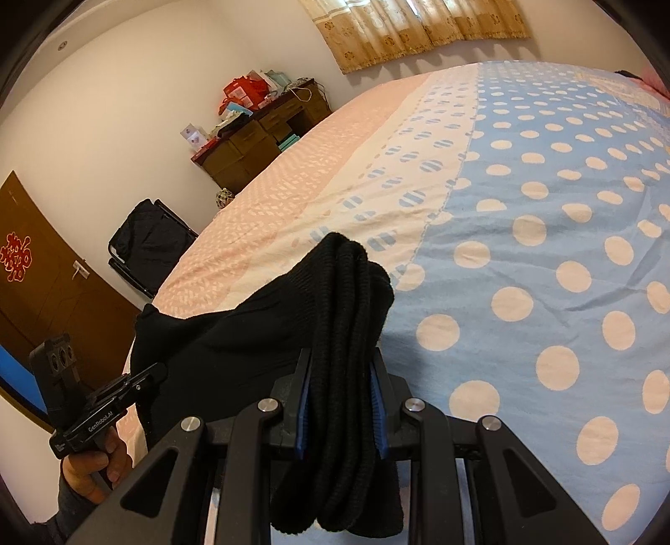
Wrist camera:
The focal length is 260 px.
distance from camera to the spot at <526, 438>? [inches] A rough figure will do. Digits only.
4
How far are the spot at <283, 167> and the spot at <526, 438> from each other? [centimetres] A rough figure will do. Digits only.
68
